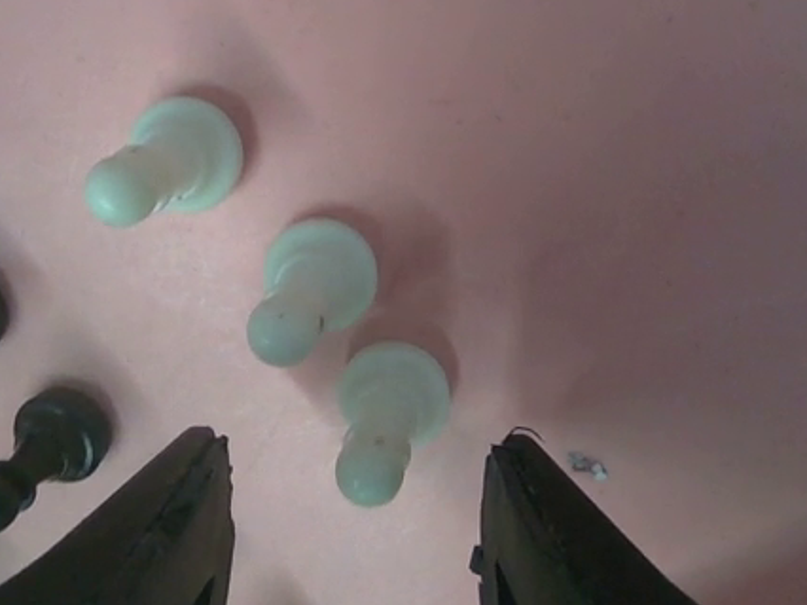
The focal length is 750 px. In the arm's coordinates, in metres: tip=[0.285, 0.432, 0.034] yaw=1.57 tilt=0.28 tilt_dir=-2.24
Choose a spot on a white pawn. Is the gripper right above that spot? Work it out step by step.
White pawn: pixel (179, 164)
Where the gripper would land: (363, 472)
Error right in the image: about -0.024 m
Error up in the image: about 0.039 m
Image right, in the arm's axes = (cos(yaw), sin(yaw)) = (cos(1.57), sin(1.57)) = (0.001, 1.000)
Image up, in the arm's axes = (-sin(yaw), cos(yaw)) = (-1.000, 0.001)
Move = error right * image right + error up * image up = -0.024 * (0.001, 1.000) + 0.039 * (-1.000, 0.001) = (-0.039, -0.024) m
Target = tip + move = (0.285, 0.432) + (-0.039, -0.024) = (0.246, 0.408) m
Distance to move = sqrt((-0.039)^2 + (-0.024)^2) = 0.046 m
Lined up (within 0.02 m)? 0.046 >= 0.02, so no
